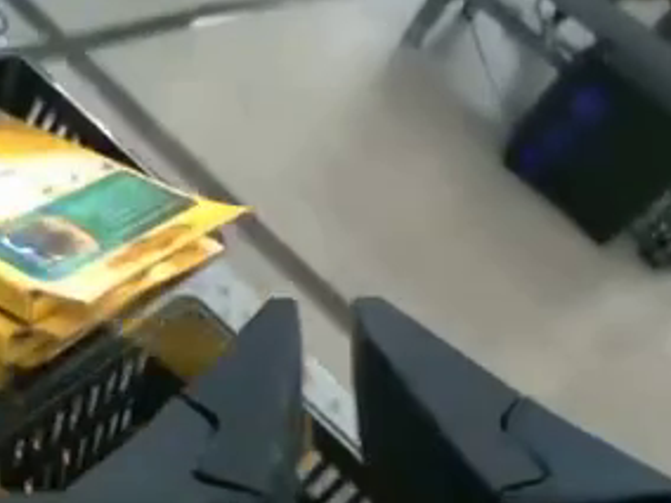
If you stretched a string from the point at column 419, row 95 straight to the point at column 412, row 201, how long would it be? No need to be exact.

2 ft.

If you stretched a string from the point at column 414, row 303 straight to the point at column 157, row 284, how long would it be? No need to be exact.

6 ft.

If you stretched a string from the point at column 572, row 208 straight to the point at column 353, row 471, how long would it be? No need to be exact.

9 ft.

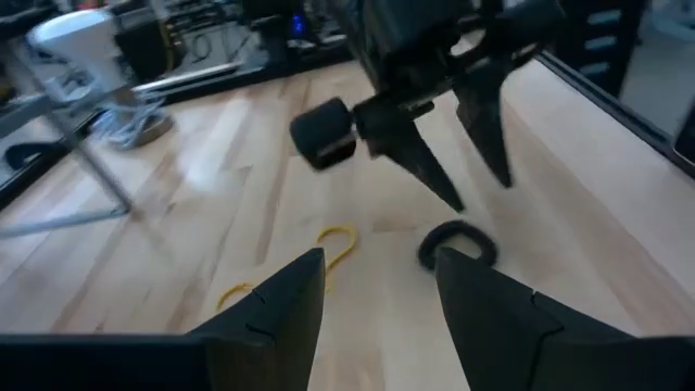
If you stretched a string from the point at column 521, row 139 straight to the point at column 298, row 373, how long would it be? No need to be exact.

1 ft.

If you stretched a string from the point at column 331, row 134 straight to the point at column 53, row 320, how long would it be? No need to be exact.

1 ft.

If you stretched a string from the point at column 53, row 108 straight to the point at column 366, row 164, how long would it be? No need to be exact.

1 ft.

